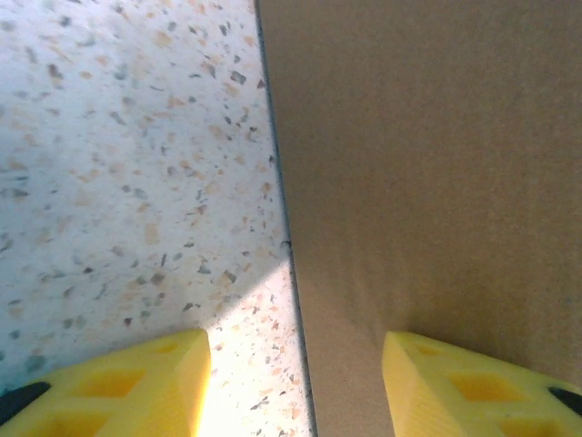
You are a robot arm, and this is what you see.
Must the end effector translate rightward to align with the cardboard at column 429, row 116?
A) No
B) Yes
B) Yes
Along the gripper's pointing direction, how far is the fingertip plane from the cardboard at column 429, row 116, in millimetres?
13 millimetres
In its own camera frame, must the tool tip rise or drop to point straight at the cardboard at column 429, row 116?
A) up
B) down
A) up
